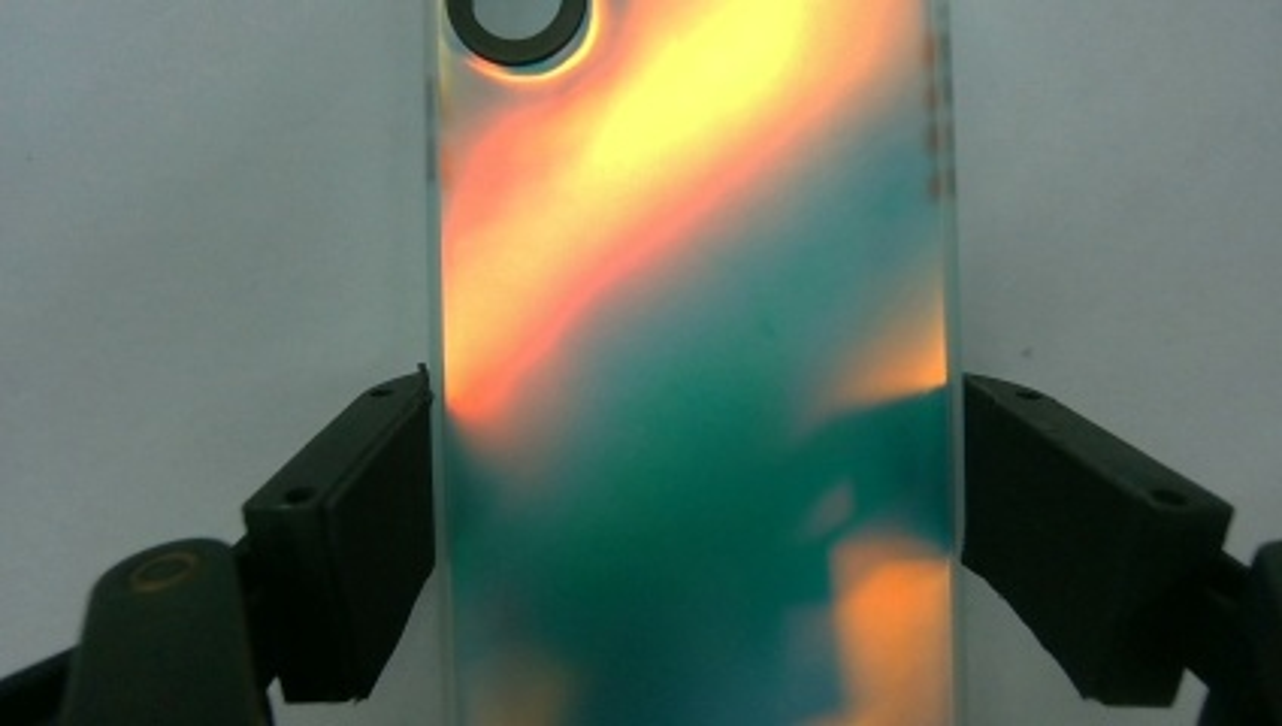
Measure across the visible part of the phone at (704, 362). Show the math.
Actual span ≈ 6.9 cm
Edge pixels: (433, 365), (950, 360)
Span in pixels = √((950 − 433)² + (365 − 360)²) = 517 px
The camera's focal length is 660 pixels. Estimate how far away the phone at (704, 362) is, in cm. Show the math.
Depth = focal length × actual span / span in pixels = 660 × 6.9 / 517 = 8.8 cm
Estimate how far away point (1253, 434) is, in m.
0.108
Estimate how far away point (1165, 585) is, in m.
0.063
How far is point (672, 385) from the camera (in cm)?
8.6
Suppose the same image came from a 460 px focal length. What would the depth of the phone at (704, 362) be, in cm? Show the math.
Depth = focal length × actual span / span in pixels = 460 × 6.9 / 517 = 6.1 cm
